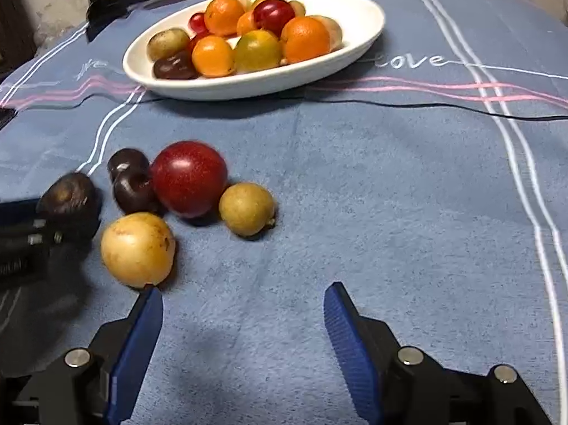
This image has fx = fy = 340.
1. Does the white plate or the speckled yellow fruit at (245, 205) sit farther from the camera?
the white plate
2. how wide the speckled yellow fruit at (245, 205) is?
2.6 centimetres
